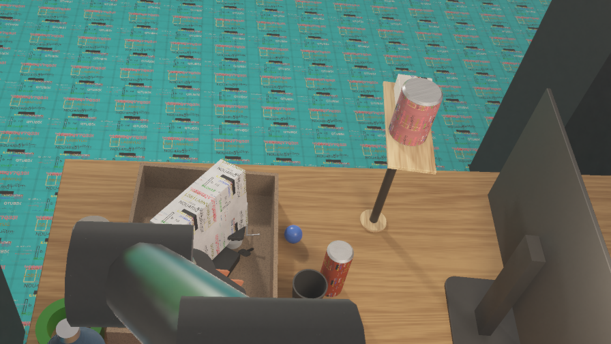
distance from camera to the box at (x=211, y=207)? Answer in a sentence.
Seen from the camera, the box at (x=211, y=207) lies at a depth of 1.23 meters.

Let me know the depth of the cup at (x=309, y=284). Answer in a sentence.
The distance between the lens and the cup at (x=309, y=284) is 1.30 meters.

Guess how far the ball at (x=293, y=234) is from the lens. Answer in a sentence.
Looking through the camera, the ball at (x=293, y=234) is about 1.38 meters away.

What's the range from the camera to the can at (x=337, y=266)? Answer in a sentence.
The can at (x=337, y=266) lies at roughly 1.25 meters from the camera.

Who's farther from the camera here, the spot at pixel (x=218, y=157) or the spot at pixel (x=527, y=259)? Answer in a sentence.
Between the spot at pixel (x=218, y=157) and the spot at pixel (x=527, y=259), the object deeper in the scene is the spot at pixel (x=218, y=157).

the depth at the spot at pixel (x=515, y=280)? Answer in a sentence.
The range from the camera to the spot at pixel (x=515, y=280) is 1.17 meters.

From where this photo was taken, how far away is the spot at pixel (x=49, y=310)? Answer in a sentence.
The spot at pixel (x=49, y=310) appears at a camera distance of 1.17 meters.

